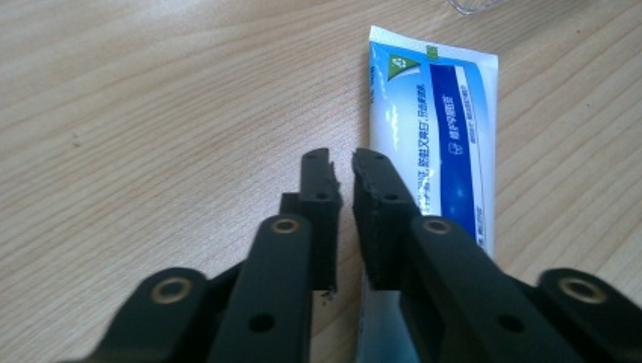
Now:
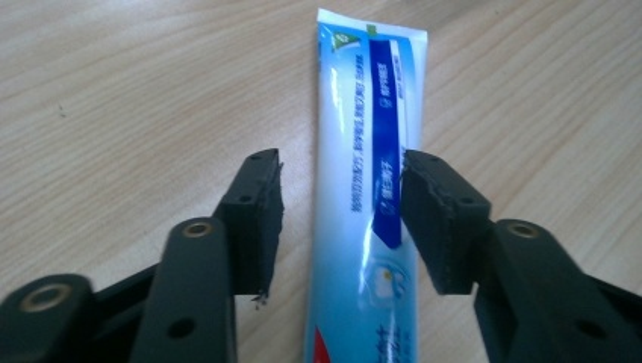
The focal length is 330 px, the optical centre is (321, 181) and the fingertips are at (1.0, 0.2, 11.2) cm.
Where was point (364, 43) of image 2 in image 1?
[424, 68]
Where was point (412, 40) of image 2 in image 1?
[481, 65]
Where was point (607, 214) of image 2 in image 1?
out of view
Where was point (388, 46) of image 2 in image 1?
[453, 72]
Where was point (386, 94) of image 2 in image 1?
[455, 137]
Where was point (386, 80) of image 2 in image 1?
[455, 119]
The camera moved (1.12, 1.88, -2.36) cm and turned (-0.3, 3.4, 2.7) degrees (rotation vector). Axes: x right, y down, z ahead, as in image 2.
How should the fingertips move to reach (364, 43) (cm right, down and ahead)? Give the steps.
Same point in image 1: (424, 68)
Lens distortion: small
Corrected for the turn = (424, 68) rotated by (0.3, -3.4, -2.7) degrees = (398, 64)
Disparity in x = 398 - 364 = 34 px
Pixels from centre = 398 - 321 = 77 px
Depth = (focal length * move right - pixels from centre * move ahead) / disparity = (330 * 1.12 - 77 * (-2.36)) / 34 = (369.6 - (-181.72)) / 34 = 551.32 / 34 = 16.2 cm
Right of the camera = (x - centre x) * depth / focal length = (364 - 321) * 16.2 / 330 = 2.1 cm
Down from the camera = (y - centre y) * depth / focal length = (43 - 181) * 16.2 / 330 = -6.8 cm
Offset = (right, down, depth) - fingertips = (2.1, -6.8, 16.2) - (1.0, 0.2, 11.2) = (1.1, -7.0, 5.0) cm
Is that point where the fingertips would close? no
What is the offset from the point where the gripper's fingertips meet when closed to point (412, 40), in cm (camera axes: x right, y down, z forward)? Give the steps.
Same point in image 1: (481, 65)
Lens distortion: small
Corrected for the turn = (481, 65) rotated by (0.3, -3.4, -2.7) degrees = (452, 59)
Disparity in x = 452 - 412 = 40 px
Pixels from centre = 452 - 321 = 131 px
Depth = (focal length * move right - pixels from centre * move ahead) / disparity = (330 * 1.12 - 131 * (-2.36)) / 40 = (369.6 - (-309.16)) / 40 = 678.76 / 40 = 17.0 cm
Right of the camera = (x - centre x) * depth / focal length = (412 - 321) * 17.0 / 330 = 4.7 cm
Down from the camera = (y - centre y) * depth / focal length = (40 - 181) * 17.0 / 330 = -7.3 cm
Offset = (right, down, depth) - fingertips = (4.7, -7.3, 17.0) - (1.0, 0.2, 11.2) = (3.7, -7.5, 5.8) cm
Is that point where the fingertips would close? no
